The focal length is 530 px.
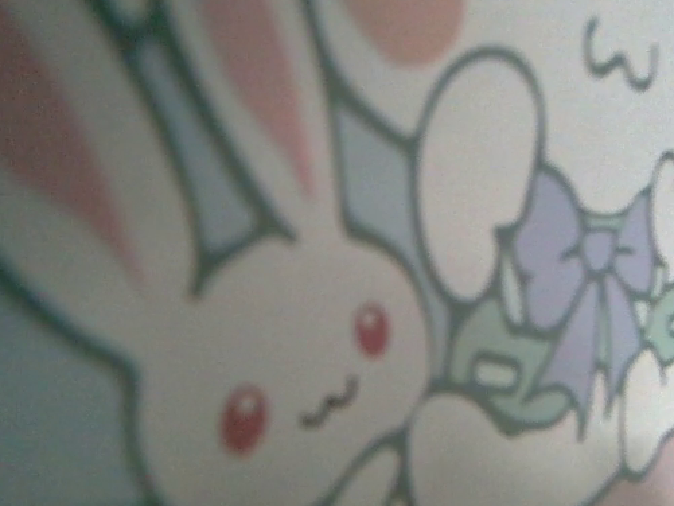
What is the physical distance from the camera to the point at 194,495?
0.098 ft

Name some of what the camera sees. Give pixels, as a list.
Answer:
- cartoon tin (318, 263)

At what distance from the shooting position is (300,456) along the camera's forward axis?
3.3 cm

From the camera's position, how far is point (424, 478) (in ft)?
0.13

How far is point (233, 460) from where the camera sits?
0.101ft

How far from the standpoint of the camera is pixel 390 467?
0.04 metres
